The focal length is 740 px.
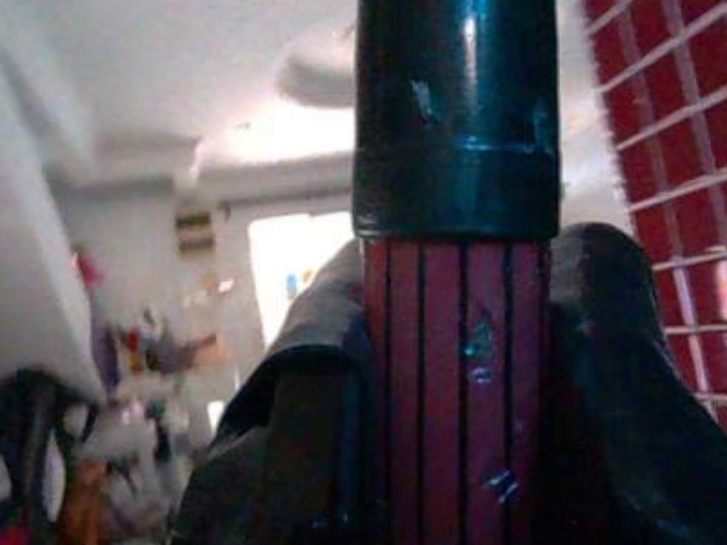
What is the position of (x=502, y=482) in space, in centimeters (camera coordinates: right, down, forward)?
(1.4, 2.1, 7.3)

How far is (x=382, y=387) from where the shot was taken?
0.074 m

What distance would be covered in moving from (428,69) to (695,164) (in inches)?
19.38

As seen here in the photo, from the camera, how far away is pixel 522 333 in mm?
72

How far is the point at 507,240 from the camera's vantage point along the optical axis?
7.1 centimetres

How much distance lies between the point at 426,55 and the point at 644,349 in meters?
0.035

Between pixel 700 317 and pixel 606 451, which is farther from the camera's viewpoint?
pixel 700 317

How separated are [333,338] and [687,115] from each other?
1.639 ft

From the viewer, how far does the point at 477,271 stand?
0.070 m

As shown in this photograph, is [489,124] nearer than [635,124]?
Yes

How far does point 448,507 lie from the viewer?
74 millimetres

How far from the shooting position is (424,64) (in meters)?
0.070

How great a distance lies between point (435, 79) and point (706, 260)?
0.499 m

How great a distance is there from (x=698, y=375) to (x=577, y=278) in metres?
0.511

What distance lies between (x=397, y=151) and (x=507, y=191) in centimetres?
1.1

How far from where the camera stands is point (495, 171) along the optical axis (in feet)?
0.227

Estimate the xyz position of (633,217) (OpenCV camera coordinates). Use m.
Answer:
(0.213, -0.044, 0.576)

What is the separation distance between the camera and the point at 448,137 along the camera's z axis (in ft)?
0.227

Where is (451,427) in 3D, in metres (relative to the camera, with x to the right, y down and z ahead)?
(0.009, 0.015, 0.072)

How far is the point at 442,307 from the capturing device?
0.233 feet

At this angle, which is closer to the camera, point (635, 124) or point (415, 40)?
point (415, 40)
